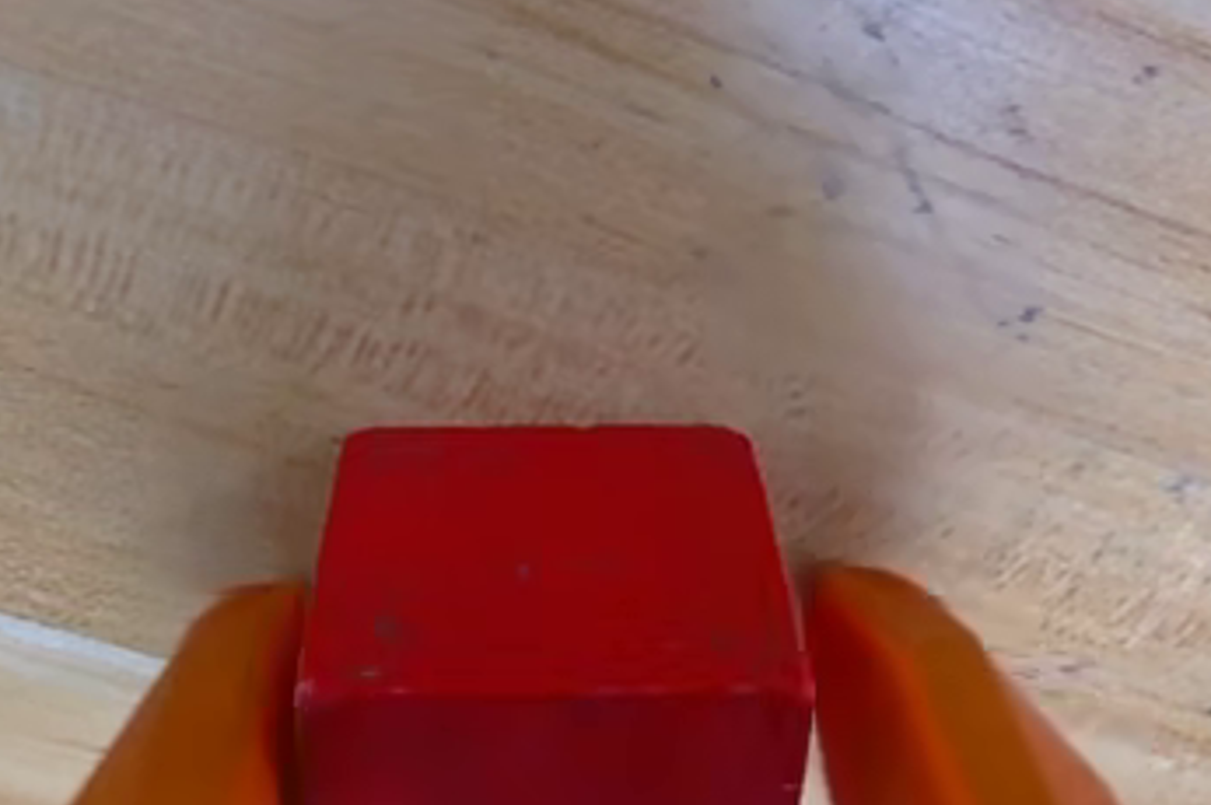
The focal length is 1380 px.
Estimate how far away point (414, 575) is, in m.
0.114
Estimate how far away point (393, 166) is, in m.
0.122
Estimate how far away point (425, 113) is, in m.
0.119
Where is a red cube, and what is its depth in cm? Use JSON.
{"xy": [554, 663], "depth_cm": 10.7}
